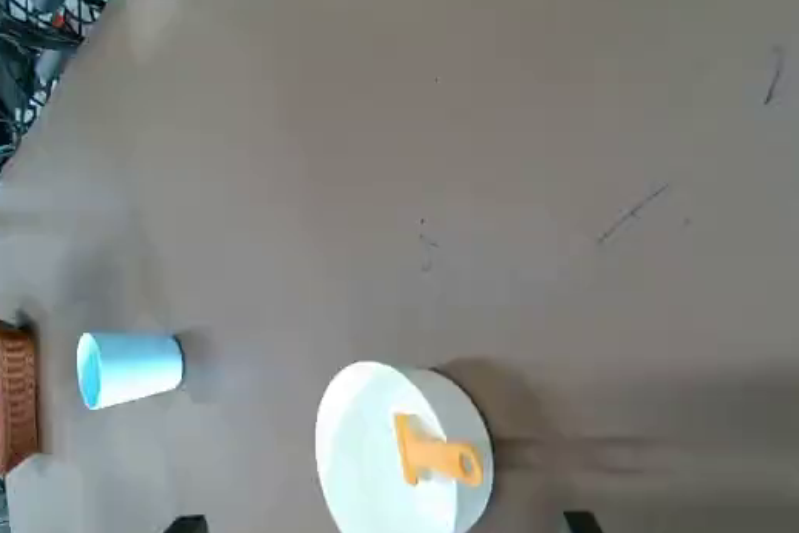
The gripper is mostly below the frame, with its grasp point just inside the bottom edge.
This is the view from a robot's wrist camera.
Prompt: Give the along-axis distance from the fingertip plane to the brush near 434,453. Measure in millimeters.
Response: 143 mm.

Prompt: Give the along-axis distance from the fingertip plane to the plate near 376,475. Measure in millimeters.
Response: 203 mm.

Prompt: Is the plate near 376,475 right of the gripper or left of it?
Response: Left.

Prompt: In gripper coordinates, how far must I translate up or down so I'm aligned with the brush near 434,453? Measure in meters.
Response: 0.036 m down.

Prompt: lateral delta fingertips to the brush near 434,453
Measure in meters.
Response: 0.013 m right.

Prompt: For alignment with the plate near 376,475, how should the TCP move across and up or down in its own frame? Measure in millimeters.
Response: 22 mm left / 72 mm down.

